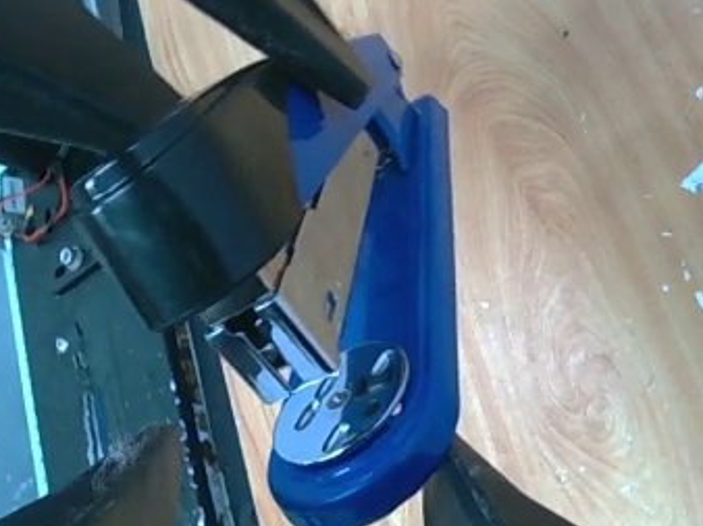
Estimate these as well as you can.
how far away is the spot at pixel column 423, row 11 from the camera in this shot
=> 35.2 cm
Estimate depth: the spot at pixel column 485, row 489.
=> 10.8 cm
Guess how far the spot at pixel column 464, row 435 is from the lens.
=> 30.6 cm
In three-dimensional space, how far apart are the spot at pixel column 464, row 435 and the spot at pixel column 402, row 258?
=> 16.6 cm
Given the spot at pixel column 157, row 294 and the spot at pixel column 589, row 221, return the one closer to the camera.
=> The spot at pixel column 157, row 294
